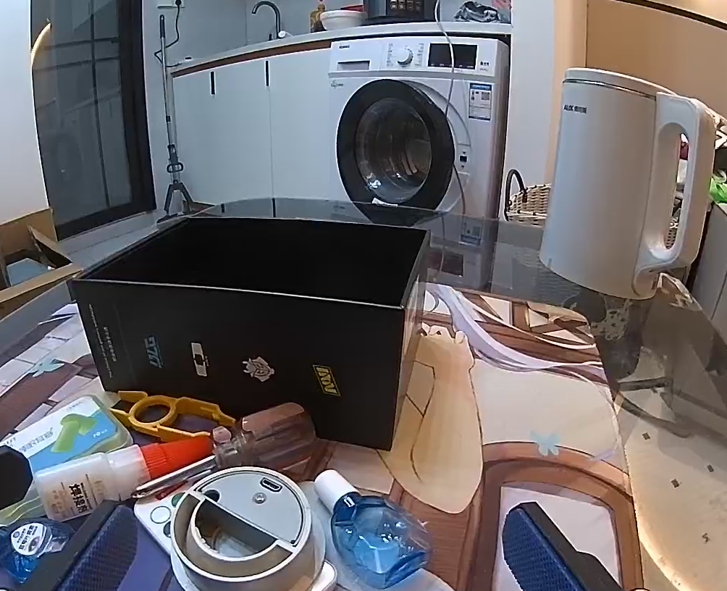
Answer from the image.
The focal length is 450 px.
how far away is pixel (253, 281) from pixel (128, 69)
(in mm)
2318 millimeters

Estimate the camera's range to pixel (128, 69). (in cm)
191.5 centimeters

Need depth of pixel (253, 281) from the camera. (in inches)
12.3 inches

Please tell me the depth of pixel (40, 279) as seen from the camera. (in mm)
1008 millimeters

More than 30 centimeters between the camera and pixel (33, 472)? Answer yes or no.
no

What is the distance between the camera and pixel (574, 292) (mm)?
416 millimeters

